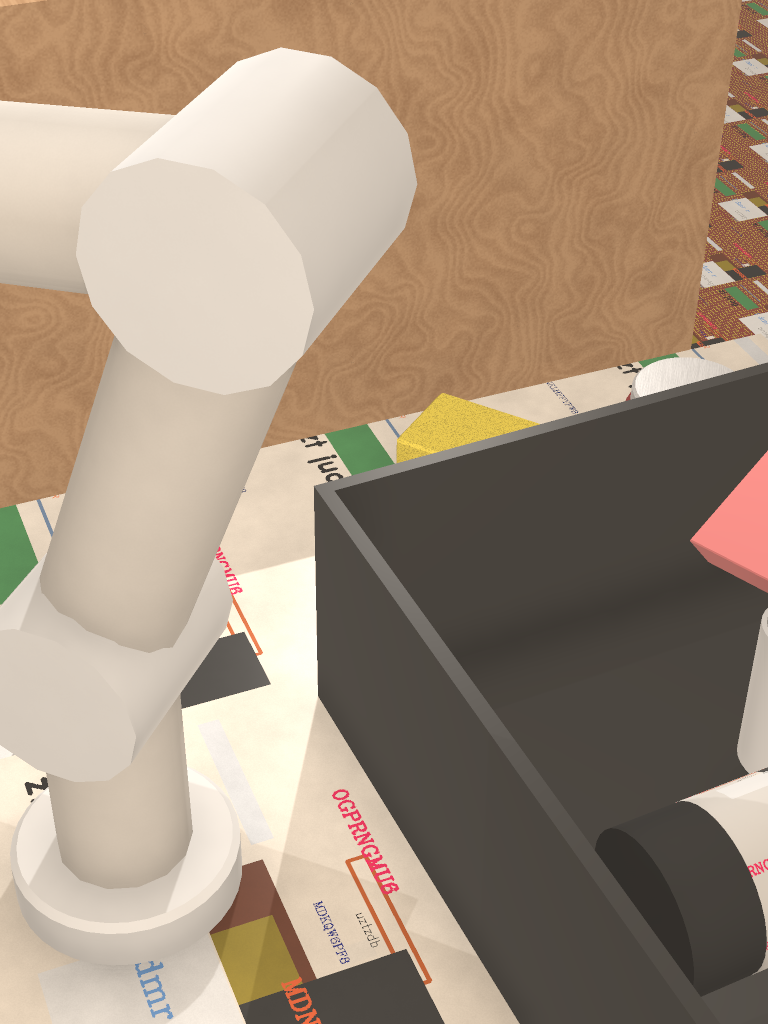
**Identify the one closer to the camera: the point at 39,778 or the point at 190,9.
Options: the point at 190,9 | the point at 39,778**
the point at 39,778

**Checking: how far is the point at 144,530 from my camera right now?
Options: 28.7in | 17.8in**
28.7in

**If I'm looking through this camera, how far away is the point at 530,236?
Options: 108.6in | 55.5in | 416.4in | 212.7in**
55.5in

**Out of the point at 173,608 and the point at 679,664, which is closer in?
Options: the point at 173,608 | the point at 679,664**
the point at 173,608

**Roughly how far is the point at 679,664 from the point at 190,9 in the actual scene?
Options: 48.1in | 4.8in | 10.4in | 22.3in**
22.3in

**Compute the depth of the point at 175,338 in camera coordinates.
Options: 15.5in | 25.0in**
25.0in

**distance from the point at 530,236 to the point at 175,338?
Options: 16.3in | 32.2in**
32.2in

